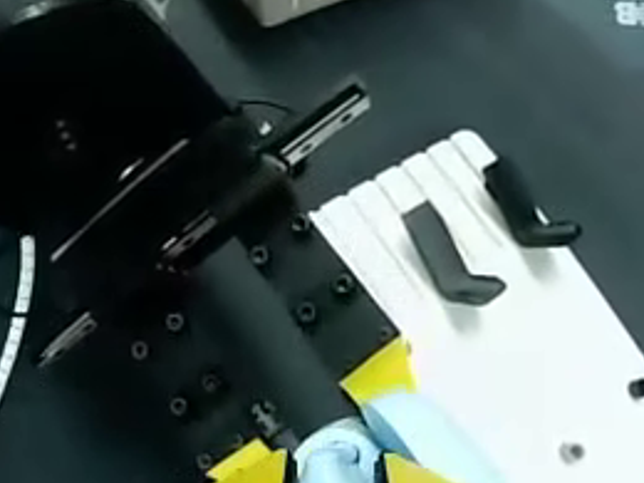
From where this photo was taken, how far away is the spot at pixel (333, 288)?
[A] 13.3 centimetres
[B] 25.0 centimetres
=> [A]
how far apart the spot at pixel (437, 315) and the white board at (588, 382)
[A] 10.1 centimetres
[B] 4.6 centimetres
[C] 2.1 centimetres
=> [A]
How far off is the spot at pixel (357, 16) from whoever took this picture?
[A] 9.4 centimetres
[B] 19.1 centimetres
[C] 39.0 centimetres
=> [C]
